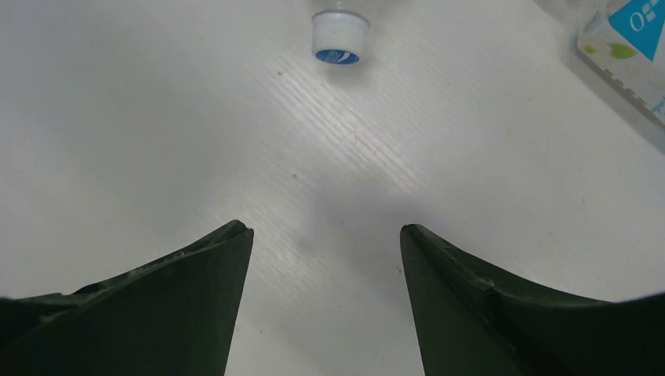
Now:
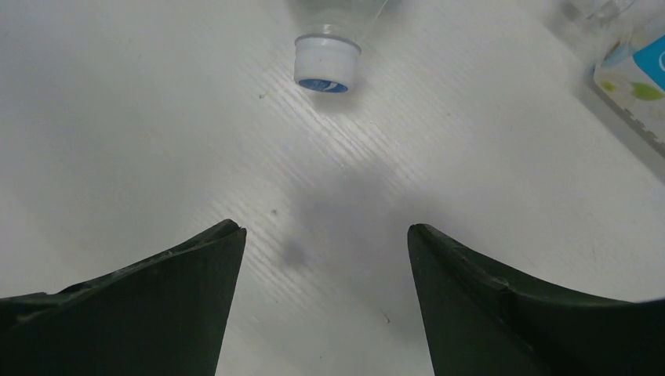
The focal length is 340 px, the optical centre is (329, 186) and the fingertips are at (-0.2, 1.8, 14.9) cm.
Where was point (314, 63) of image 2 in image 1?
[330, 35]
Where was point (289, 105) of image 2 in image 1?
[306, 81]
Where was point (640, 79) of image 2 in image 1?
[616, 40]
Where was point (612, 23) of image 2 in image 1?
out of view
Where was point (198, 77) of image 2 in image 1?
[223, 58]
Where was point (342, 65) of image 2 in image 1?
[354, 36]
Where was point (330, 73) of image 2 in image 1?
[344, 43]
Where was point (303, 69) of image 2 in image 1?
[319, 41]
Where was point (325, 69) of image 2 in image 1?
[339, 40]
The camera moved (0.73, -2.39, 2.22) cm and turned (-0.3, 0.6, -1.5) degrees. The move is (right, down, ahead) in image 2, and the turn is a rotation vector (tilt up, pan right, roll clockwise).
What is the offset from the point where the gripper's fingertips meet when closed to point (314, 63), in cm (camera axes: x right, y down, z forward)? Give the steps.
In image 1: (330, 35)
Lens distortion: small
Without the rotation = (330, 35) rotated by (0.3, -0.6, 1.5) degrees = (330, 33)
Shift in y = 33 − 63 = -30 px
Pixels from centre = 33 − 186 = -153 px
Depth = (focal length × move down − pixels from centre × move ahead) ÷ shift = (340 × (-2.39) − (-153) × 2.22) ÷ (-30) = (-812.6 − (-339.66)) ÷ (-30) = -472.94 ÷ (-30) = 15.8 cm
Right of the camera = (x − centre x) × depth ÷ focal length = (314 − 329) × 15.8 ÷ 340 = -0.7 cm
Down from the camera = (y − centre y) × depth ÷ focal length = (63 − 186) × 15.8 ÷ 340 = -5.7 cm
Offset = (right, down, depth) − fingertips = (-0.7, -5.7, 15.8) − (-0.2, 1.8, 14.9) = (-0.5, -7.5, 0.9) cm
Between the fingers? no
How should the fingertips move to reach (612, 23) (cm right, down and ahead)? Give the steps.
In image 1: out of view, so can't triangulate
Depth by eye ≈ 16.0 cm
Right of the camera ≈ 13.5 cm
Down from the camera ≈ -7.8 cm
Offset = (right, down, depth) − fingertips = (13.5, -7.8, 16.0) − (-0.2, 1.8, 14.9) = (13.7, -9.6, 1.1) cm
Between the fingers? no
